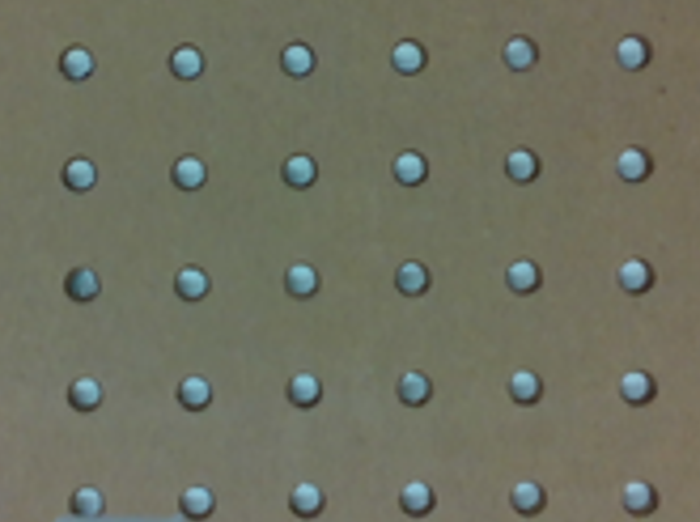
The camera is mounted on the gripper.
Can you tell how far the spot at (557, 261) is from the camera? Use a full sentence.
As far as I can tell, the spot at (557, 261) is 30.2 centimeters from the camera.
what's the real distance the spot at (167, 2) to the spot at (108, 320)
Use a full sentence.
A string stretched from the spot at (167, 2) to the spot at (108, 320) would measure 7.5 centimeters.
For this image, determine the depth of the spot at (167, 2). Use a full sentence.
Along the camera's viewing axis, the spot at (167, 2) is 29.4 centimeters out.
What is the distance between the camera and the spot at (40, 481)? Use a full sentence.
The picture puts the spot at (40, 481) at a depth of 29.9 centimeters.
how far between the spot at (557, 261) and the spot at (689, 87)
Use a full sentence.
The direct distance between the spot at (557, 261) and the spot at (689, 87) works out to 4.9 centimeters.
What distance separates the spot at (413, 129) from the camera? Use a full sentence.
The depth of the spot at (413, 129) is 29.9 centimeters.
What's the distance from my viewpoint to the spot at (108, 320)? Use a full sentence.
The spot at (108, 320) sits 29.8 centimeters from the camera.
